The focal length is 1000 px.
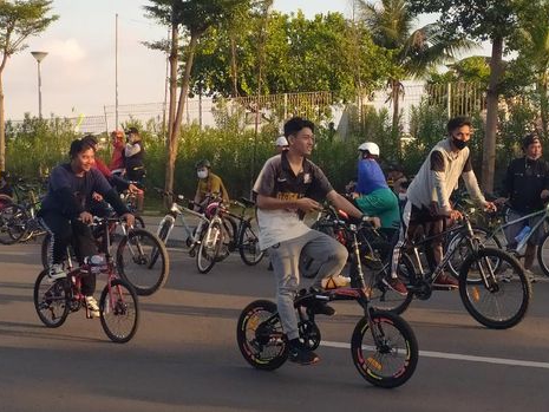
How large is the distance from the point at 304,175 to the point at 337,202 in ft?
1.05

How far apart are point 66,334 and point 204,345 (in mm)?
1380

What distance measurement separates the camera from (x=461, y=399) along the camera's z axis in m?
6.71

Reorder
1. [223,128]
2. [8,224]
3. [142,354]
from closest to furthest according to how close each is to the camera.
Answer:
[142,354]
[8,224]
[223,128]

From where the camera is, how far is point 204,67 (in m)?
44.1

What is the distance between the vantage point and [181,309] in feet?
34.0

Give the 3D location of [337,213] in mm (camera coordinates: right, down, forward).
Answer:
(599, 68, 9552)

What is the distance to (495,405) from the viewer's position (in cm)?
655

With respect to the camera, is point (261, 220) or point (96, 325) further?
point (96, 325)

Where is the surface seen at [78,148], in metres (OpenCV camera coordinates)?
(-1.77, -0.52, 9.00)

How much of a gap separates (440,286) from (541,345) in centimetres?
120

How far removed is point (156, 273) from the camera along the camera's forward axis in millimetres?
11349

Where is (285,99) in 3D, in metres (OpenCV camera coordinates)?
(0.27, -2.67, 25.03)

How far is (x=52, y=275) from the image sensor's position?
355 inches

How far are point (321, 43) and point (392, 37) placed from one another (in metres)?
3.15

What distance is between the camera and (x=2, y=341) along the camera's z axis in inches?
345

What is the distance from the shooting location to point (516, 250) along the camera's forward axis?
11.8 meters

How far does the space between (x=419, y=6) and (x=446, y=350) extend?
986cm

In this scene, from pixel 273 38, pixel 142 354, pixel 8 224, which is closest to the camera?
pixel 142 354

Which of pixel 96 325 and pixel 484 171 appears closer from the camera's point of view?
pixel 96 325

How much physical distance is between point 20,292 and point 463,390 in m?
6.31

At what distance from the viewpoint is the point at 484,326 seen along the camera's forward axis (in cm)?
919
